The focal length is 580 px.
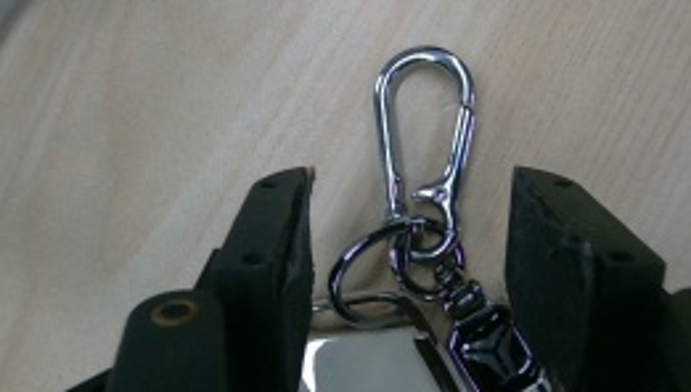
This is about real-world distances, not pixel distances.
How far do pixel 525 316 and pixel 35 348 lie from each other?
11.5 centimetres

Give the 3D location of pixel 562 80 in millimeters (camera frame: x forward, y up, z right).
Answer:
(126, 26, 49)

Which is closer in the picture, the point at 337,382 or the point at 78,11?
the point at 337,382

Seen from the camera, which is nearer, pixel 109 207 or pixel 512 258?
pixel 512 258

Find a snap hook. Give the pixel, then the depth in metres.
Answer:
(422, 141), 0.129 metres

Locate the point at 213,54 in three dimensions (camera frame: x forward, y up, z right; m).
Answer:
(0.136, 0.034, -0.031)

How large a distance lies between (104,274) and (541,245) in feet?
0.335

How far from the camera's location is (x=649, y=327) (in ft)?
0.229

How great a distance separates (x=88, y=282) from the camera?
139mm

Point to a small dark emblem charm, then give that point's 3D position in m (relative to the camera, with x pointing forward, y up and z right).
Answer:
(491,353), at (0.119, -0.032, 0.030)

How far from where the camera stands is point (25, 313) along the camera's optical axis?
14.1cm

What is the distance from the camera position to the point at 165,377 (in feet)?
0.197

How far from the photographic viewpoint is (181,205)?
0.136 meters

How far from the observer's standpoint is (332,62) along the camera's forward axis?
0.435 feet

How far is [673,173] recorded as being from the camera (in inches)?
4.83

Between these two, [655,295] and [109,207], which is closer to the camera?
[655,295]

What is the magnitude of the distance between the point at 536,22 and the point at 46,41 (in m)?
0.117

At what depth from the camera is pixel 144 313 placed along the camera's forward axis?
0.231 feet

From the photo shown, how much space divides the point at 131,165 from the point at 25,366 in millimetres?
54
